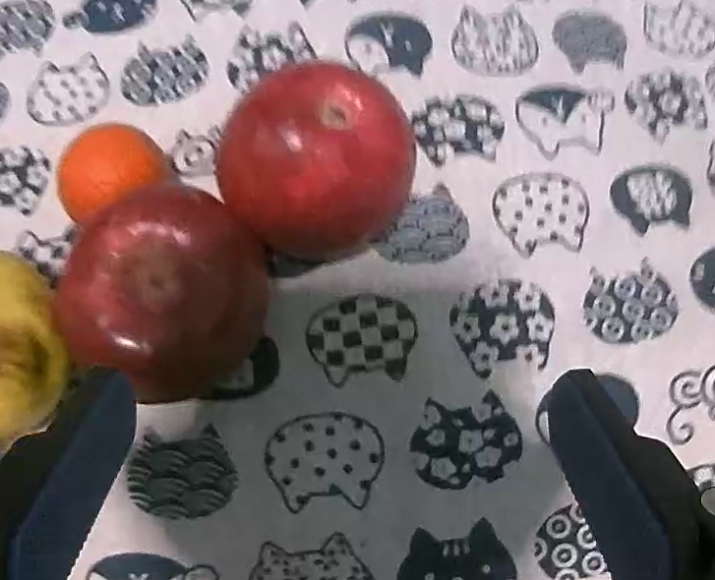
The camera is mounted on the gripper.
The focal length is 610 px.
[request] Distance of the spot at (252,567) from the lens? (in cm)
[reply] About 18.9 cm
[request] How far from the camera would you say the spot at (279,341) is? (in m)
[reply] About 0.225 m
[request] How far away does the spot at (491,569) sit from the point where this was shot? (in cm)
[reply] About 19.3 cm
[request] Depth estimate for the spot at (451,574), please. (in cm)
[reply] About 19.2 cm
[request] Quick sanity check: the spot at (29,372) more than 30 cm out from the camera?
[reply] Nope
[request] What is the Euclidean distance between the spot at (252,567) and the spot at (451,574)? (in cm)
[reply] About 6.7 cm
